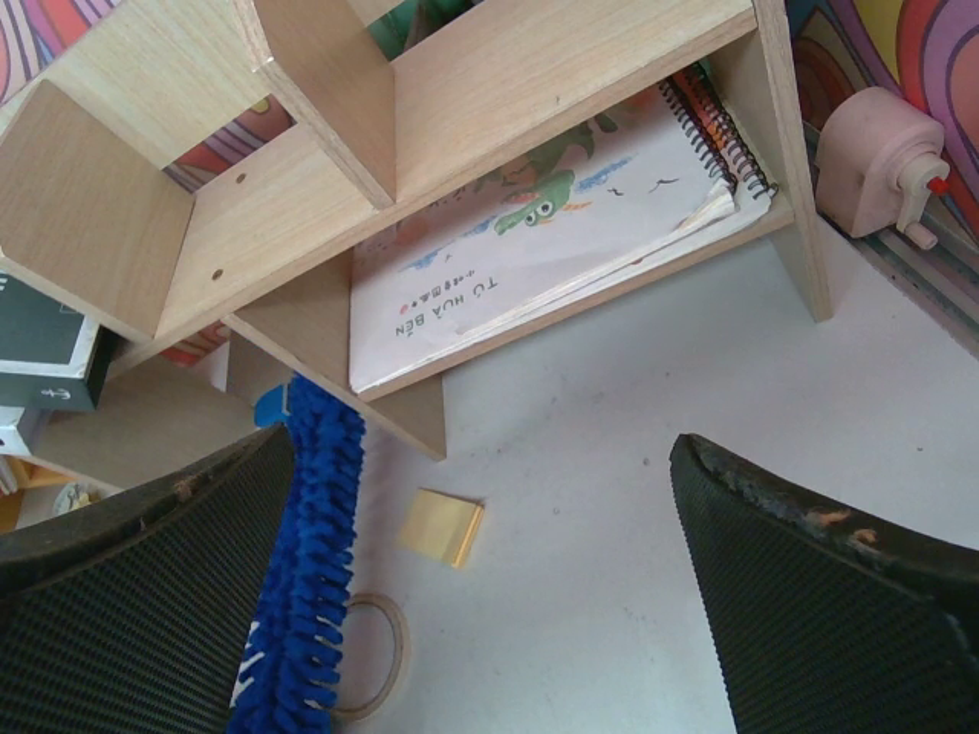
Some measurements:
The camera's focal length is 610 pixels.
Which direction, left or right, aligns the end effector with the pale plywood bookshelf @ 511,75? Going by the photo, right.
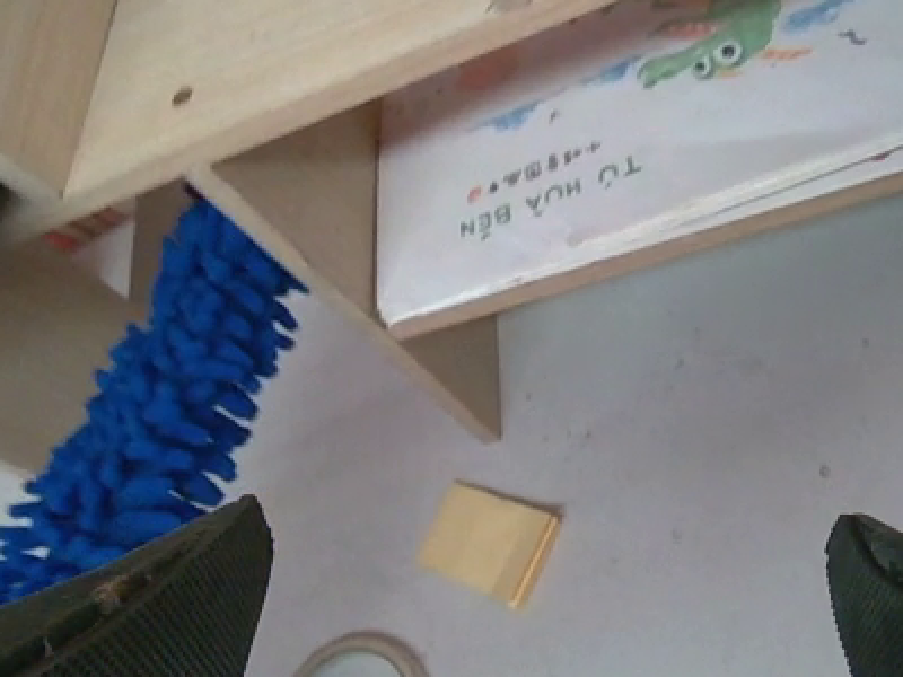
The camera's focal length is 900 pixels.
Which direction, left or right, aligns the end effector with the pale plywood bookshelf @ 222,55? Going by the photo, left.
